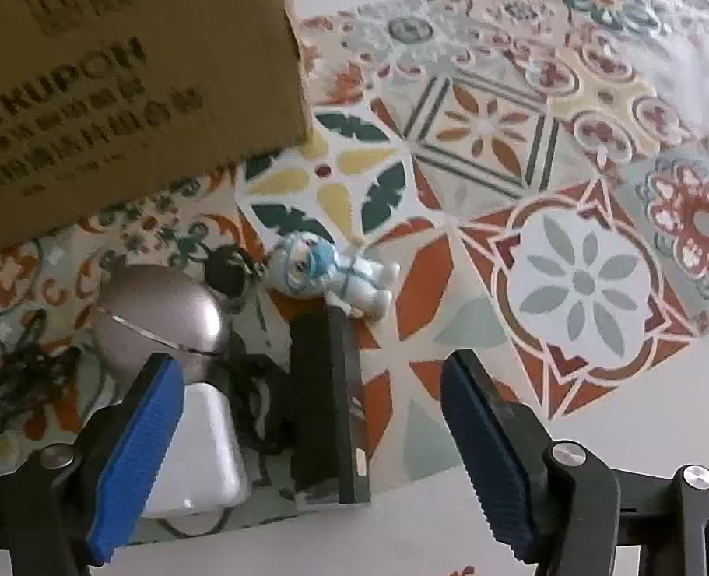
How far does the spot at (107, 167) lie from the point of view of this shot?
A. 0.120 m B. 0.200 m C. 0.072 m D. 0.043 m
B
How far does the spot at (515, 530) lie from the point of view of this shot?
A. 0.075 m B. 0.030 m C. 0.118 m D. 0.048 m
A
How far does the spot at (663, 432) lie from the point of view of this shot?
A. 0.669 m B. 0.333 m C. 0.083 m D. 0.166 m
D
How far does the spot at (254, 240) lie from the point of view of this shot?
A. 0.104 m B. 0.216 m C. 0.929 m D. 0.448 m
B
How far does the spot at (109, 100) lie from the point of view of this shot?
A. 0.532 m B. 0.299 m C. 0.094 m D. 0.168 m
D
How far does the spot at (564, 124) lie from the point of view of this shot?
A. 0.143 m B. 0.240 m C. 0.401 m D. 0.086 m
B
